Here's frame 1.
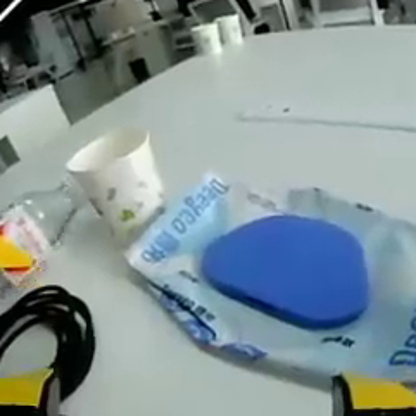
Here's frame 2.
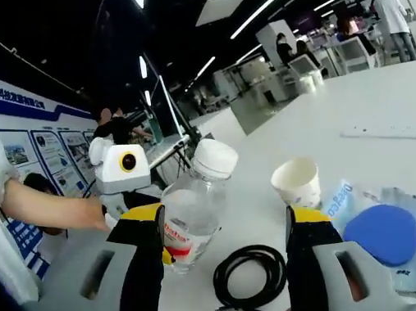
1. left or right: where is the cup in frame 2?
right
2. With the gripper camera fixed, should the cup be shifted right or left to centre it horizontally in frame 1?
right
